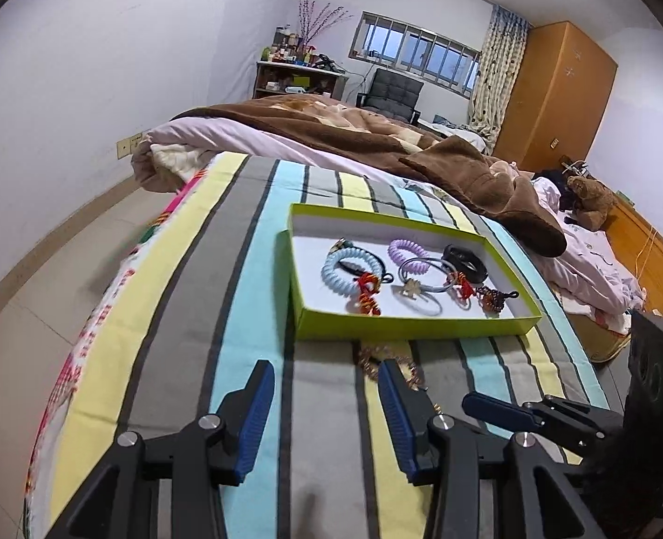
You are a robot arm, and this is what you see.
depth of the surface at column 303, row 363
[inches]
7 inches
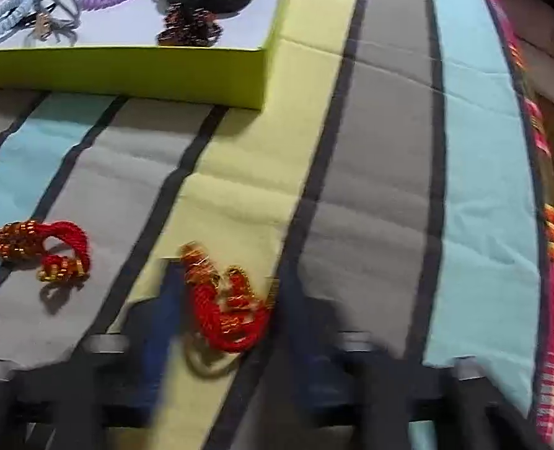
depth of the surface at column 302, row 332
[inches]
4 inches
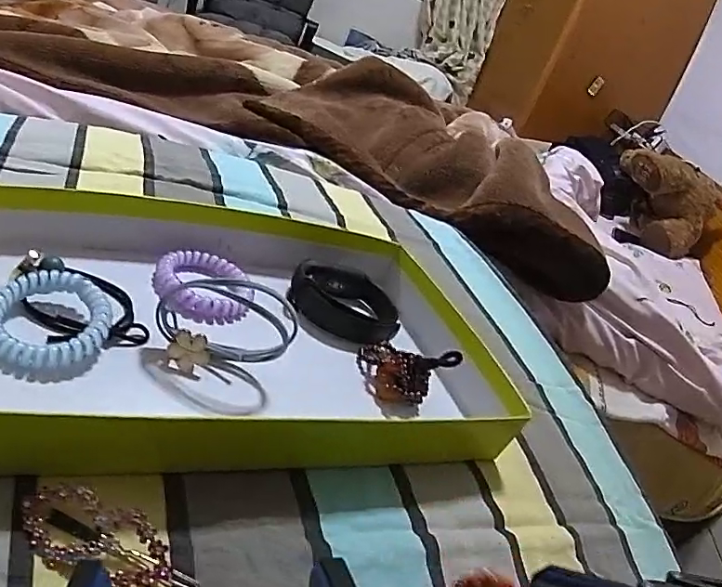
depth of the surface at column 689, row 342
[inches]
33 inches
